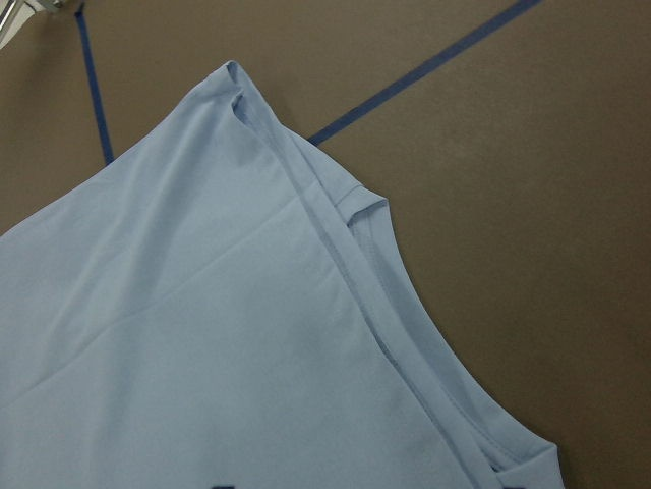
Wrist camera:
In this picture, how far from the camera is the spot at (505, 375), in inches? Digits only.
9.4
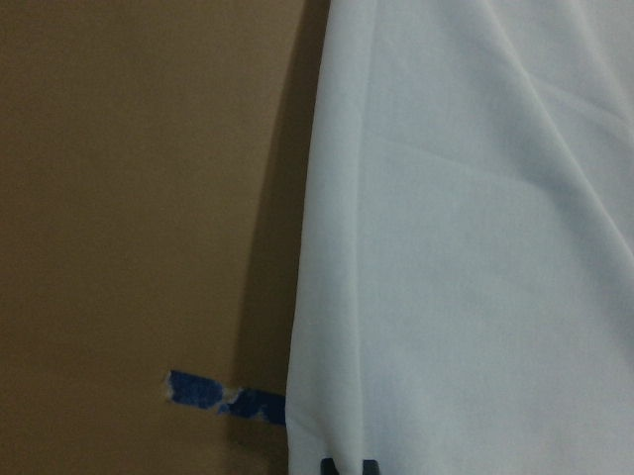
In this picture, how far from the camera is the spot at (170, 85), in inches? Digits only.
6.1
